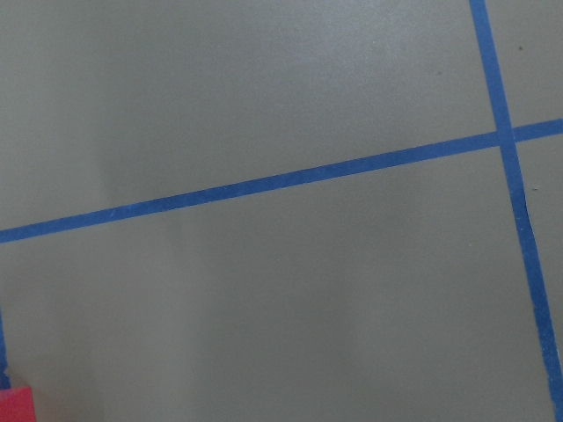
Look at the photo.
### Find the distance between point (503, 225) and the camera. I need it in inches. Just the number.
10.7

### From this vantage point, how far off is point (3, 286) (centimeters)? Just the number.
31.6

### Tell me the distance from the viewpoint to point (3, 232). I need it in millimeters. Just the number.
317

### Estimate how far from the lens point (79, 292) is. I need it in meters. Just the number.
0.308

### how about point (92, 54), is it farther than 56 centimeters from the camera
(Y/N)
N

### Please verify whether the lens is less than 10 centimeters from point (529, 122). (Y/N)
N

